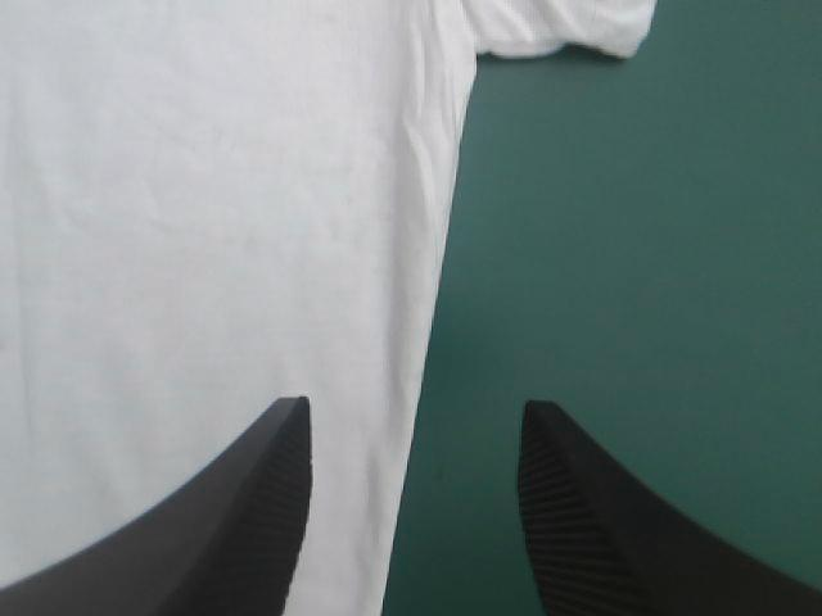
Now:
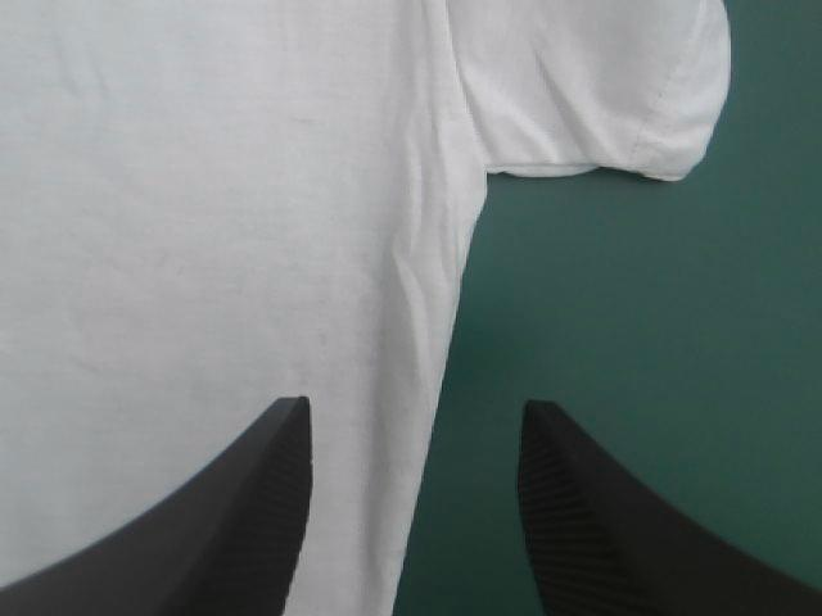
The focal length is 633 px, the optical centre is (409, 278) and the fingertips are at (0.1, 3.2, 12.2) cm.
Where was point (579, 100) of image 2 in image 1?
out of view
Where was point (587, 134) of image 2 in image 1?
[553, 12]
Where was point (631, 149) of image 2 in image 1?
[589, 23]
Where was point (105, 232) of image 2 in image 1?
[173, 114]
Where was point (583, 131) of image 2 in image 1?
[550, 10]
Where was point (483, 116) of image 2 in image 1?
[470, 2]
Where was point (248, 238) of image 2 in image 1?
[285, 116]
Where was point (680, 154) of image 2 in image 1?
[628, 28]
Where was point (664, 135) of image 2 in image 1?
[614, 9]
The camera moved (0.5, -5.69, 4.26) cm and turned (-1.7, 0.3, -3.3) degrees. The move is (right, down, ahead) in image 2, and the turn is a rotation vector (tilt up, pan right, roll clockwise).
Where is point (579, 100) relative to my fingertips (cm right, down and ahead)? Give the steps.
Same point in image 1: out of view, so can't triangulate
Depth ≈ 18.1 cm
Right of the camera = (x - centre x) * depth / focal length = (579 - 409) * 18.1 / 633 = 4.9 cm
Down from the camera = (y - centre y) * depth / focal length = (100 - 278) * 18.1 / 633 = -5.1 cm
From the fingertips = (right, down, depth) - fingertips = (4.9, -5.1, 18.1) - (0.1, 3.2, 12.2) = (4.8, -8.3, 5.9) cm
Is that point where the fingertips would close? no
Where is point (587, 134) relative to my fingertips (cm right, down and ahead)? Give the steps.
Same point in image 1: (553, 12)
Lens distortion: small
Corrected for the turn = (553, 12) rotated by (1.7, -0.3, 3.3) degrees = (567, -1)
Shift in y = -1 - 134 = -135 px
Pixels from centre = -1 - 278 = -279 px
Depth = (focal length * move down - pixels from centre * move ahead) / shift = (633 * (-5.69) - (-279) * 4.26) / (-135) = (-3601.77 - (-1188.54)) / (-135) = -2413.23 / (-135) = 17.9 cm
Right of the camera = (x - centre x) * depth / focal length = (587 - 409) * 17.9 / 633 = 5.0 cm
Down from the camera = (y - centre y) * depth / focal length = (134 - 278) * 17.9 / 633 = -4.1 cm
From the fingertips = (right, down, depth) - fingertips = (5.0, -4.1, 17.9) - (0.1, 3.2, 12.2) = (4.9, -7.3, 5.7) cm
Is that point where the fingertips would close? no
